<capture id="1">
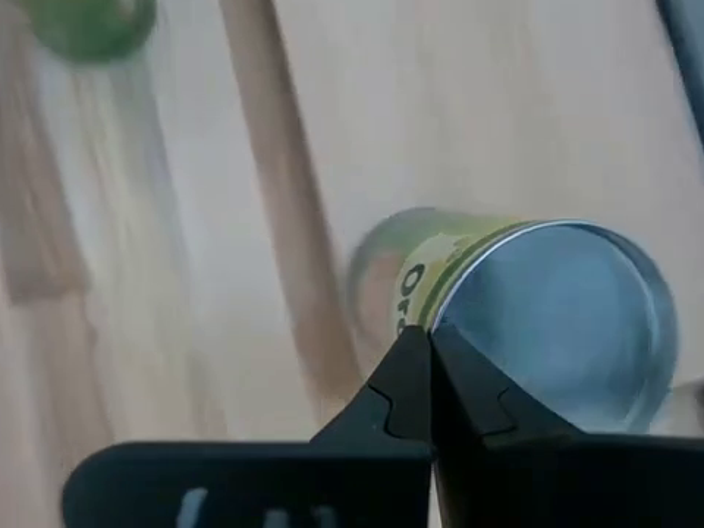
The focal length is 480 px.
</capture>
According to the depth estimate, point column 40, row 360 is 23.6 centimetres from the camera.
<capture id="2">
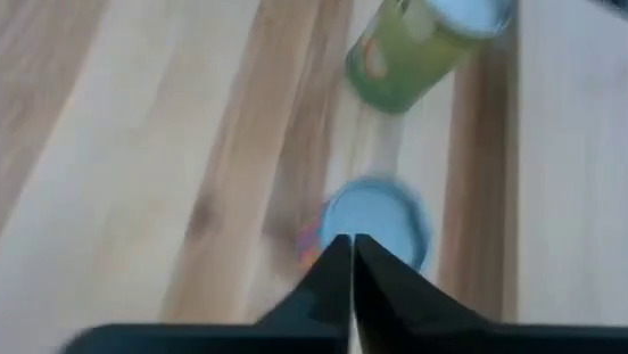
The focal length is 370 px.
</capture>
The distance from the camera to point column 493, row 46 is 34.0 centimetres.
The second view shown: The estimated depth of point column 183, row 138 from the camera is 22.7 centimetres.
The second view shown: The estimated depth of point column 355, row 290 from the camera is 8.8 centimetres.
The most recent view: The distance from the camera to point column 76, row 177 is 20.2 centimetres.
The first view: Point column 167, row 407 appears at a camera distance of 23.9 centimetres.
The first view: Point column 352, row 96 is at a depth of 22.2 centimetres.
